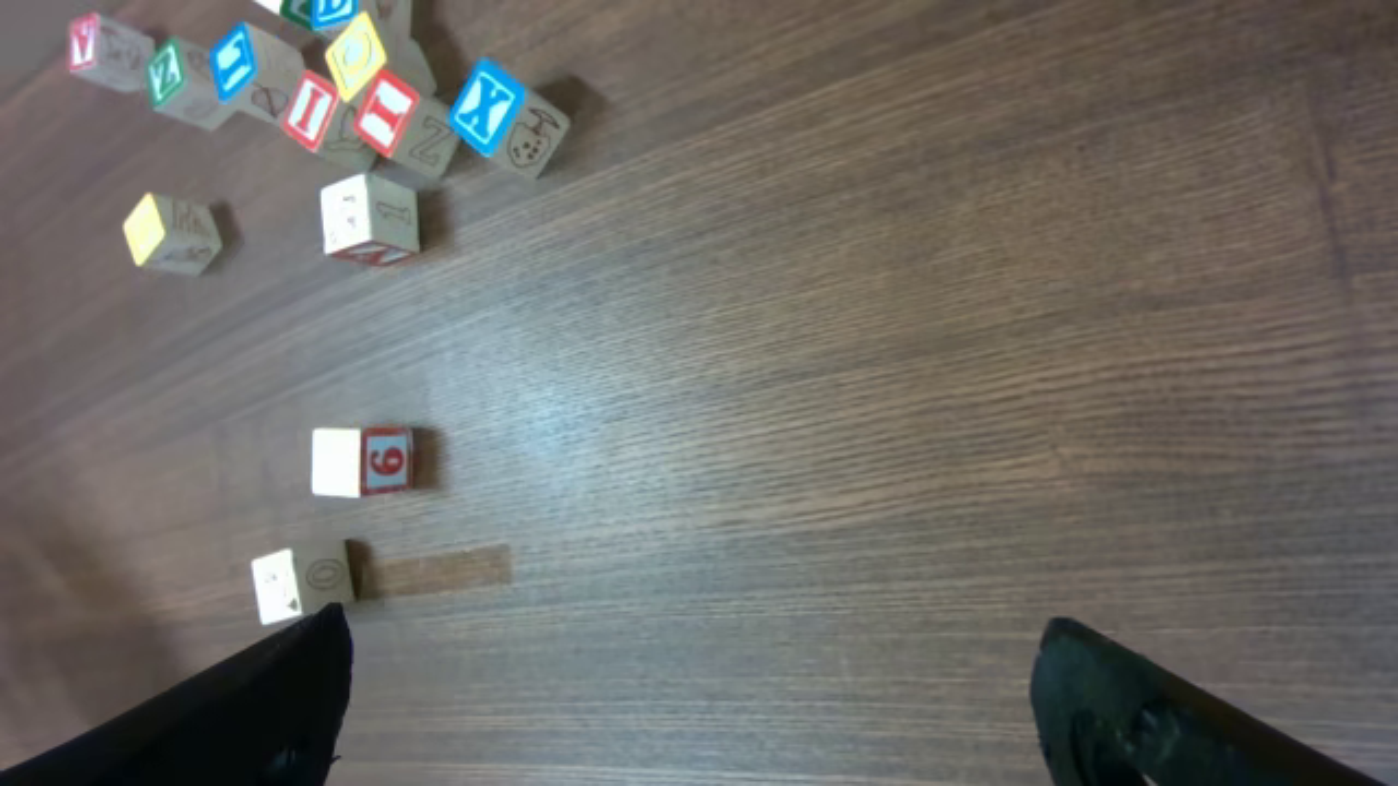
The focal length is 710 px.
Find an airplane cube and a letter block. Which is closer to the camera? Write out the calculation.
Airplane cube: at (171, 230), depth ≈ 36.8 cm
Letter block: at (361, 457), depth ≈ 30.0 cm
Depths: 30.0 < 36.8
Closer to the camera: letter block
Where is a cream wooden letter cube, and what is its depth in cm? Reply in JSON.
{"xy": [302, 581], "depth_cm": 31.5}
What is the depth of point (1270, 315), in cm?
19.3
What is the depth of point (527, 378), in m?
0.298
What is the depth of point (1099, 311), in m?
0.211
